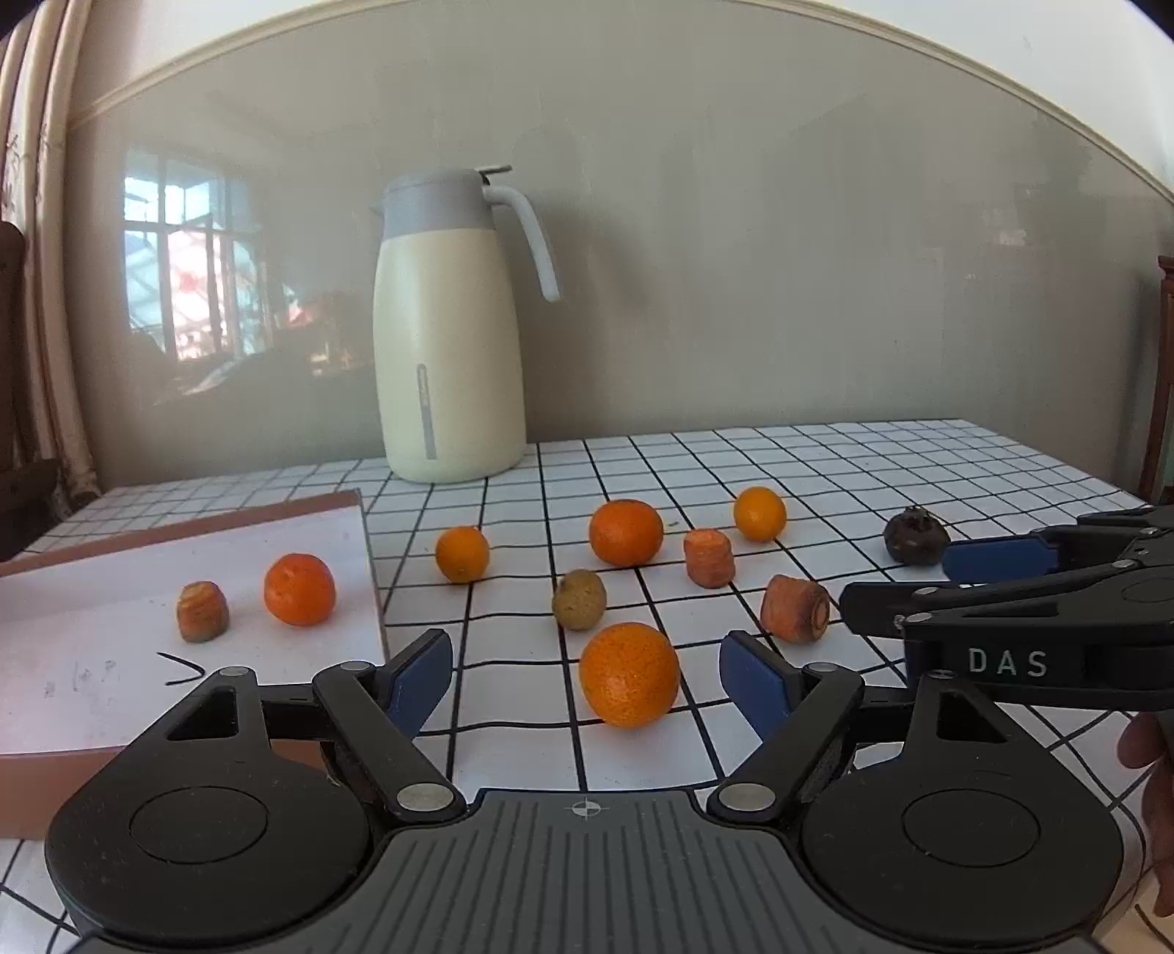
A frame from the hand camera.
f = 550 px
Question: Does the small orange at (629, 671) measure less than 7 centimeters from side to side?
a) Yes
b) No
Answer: a)

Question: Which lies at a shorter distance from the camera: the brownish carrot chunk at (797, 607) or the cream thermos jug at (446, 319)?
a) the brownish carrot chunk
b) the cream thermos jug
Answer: a)

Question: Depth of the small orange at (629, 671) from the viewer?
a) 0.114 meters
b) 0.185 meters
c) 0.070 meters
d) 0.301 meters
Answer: b)

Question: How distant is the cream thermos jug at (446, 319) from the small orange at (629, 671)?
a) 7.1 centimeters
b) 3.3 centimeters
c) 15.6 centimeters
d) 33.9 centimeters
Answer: d)

